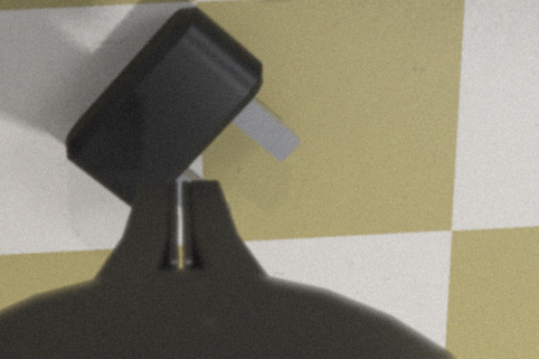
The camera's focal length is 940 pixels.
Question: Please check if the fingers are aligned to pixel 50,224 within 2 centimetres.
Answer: no

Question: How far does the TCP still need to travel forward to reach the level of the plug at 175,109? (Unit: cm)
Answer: 2.7

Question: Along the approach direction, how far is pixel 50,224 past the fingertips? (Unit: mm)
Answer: 43

